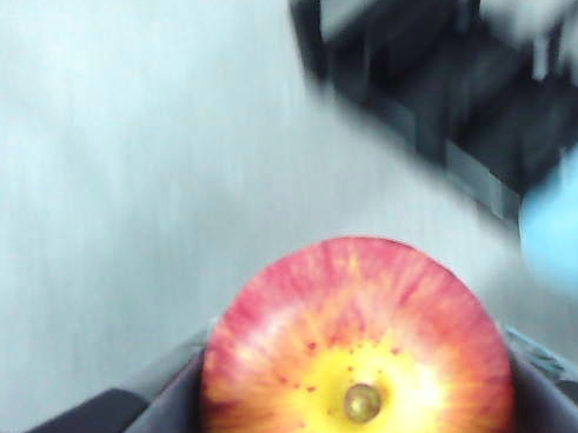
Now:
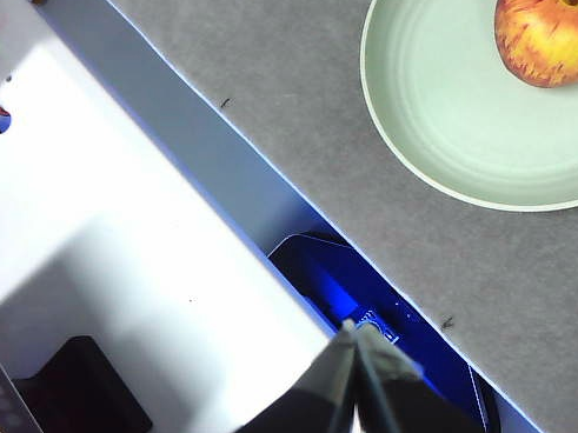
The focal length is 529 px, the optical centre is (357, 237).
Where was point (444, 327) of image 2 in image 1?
out of view
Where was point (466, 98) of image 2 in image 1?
out of view
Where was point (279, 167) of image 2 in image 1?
out of view
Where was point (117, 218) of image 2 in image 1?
out of view
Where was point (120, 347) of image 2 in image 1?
out of view
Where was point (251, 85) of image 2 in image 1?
out of view
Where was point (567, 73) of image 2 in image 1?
out of view
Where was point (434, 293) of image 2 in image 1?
out of view
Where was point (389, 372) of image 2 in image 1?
on the gripper
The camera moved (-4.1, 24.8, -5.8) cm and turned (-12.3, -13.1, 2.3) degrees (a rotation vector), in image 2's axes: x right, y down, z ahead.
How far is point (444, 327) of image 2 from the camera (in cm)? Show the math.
Match in image 1: out of view, so can't triangulate
Depth ~ 31.5 cm
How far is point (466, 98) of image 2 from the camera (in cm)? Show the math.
Match in image 1: out of view, so can't triangulate
Depth ~ 32.8 cm
